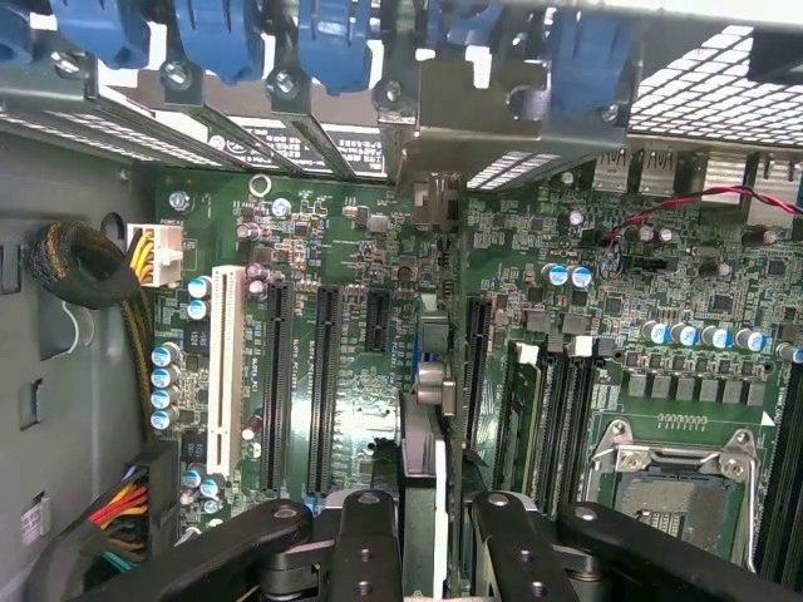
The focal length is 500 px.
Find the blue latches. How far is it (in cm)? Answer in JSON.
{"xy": [226, 38], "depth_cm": 7.8}
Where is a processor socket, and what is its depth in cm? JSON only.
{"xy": [664, 483], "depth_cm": 21.7}
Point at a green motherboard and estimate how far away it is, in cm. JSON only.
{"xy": [351, 251], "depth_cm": 20.6}
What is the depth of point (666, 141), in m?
0.17
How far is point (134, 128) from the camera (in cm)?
12.1
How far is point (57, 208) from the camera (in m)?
0.16
